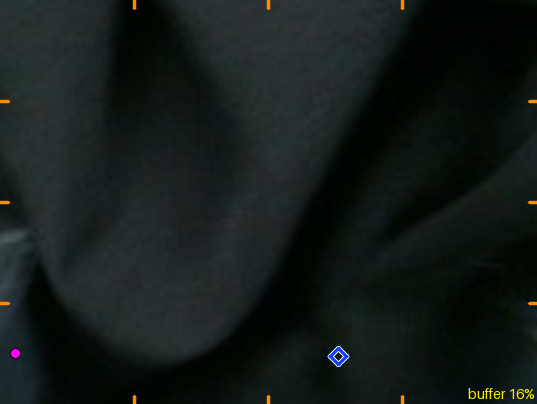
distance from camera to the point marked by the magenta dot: 82mm
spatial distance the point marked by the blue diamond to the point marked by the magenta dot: 37mm
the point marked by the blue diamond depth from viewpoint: 91mm
